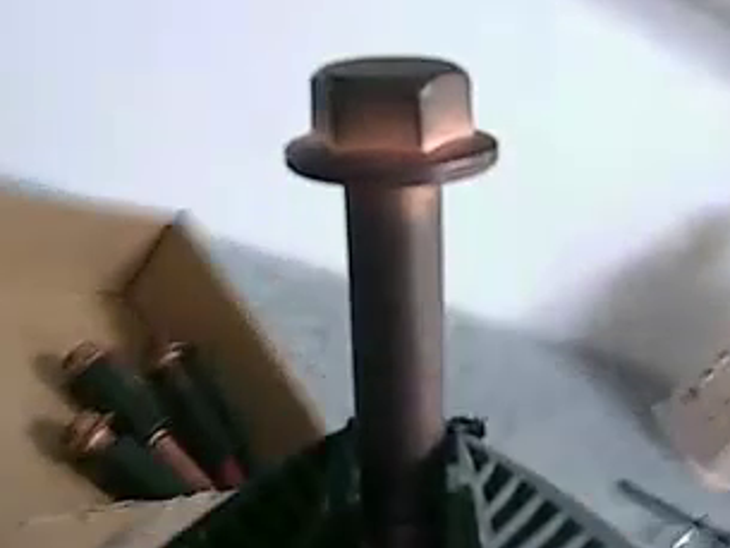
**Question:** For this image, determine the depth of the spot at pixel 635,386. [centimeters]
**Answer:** 70.8cm.

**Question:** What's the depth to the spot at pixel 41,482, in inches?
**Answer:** 14.3in.

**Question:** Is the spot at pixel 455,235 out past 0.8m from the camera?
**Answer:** No.

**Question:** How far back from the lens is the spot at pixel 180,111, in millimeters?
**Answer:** 519mm.

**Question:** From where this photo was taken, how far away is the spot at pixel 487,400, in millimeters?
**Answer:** 580mm.

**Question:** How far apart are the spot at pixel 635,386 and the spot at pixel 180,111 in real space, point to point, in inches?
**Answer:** 14.2in.

